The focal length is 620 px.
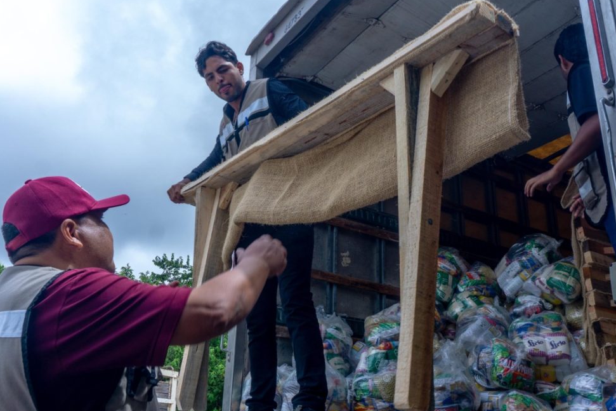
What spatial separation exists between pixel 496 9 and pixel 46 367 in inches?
68.6

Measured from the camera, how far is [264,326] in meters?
3.12

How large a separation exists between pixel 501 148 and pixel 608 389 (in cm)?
127

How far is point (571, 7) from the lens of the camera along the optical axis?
403 cm

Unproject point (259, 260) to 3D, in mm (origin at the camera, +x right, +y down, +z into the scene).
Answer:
(-142, 164, 1839)

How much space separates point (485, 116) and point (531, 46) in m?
2.69

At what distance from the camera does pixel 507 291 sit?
4.58 meters

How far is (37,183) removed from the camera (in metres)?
2.01

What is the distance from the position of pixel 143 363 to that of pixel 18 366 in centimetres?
32

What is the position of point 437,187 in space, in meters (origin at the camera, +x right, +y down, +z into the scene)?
(0.43, -0.06, 2.05)

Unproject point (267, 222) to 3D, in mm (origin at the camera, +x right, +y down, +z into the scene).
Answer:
(-193, 82, 2964)

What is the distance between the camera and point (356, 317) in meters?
4.34

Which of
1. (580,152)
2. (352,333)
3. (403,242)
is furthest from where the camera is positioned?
(352,333)

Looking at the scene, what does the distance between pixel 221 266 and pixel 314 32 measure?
1745 mm

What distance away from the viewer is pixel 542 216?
6.00 m

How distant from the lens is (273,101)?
340cm

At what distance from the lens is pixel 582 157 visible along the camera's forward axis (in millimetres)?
2445

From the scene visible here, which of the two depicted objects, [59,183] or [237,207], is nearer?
[59,183]

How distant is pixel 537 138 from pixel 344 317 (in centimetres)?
276

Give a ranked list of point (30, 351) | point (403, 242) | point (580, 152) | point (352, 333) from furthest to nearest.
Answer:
point (352, 333) > point (580, 152) > point (403, 242) > point (30, 351)

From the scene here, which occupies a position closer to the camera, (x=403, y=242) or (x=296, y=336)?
(x=403, y=242)

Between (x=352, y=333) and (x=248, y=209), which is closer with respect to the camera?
(x=248, y=209)

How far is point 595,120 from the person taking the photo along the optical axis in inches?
93.9
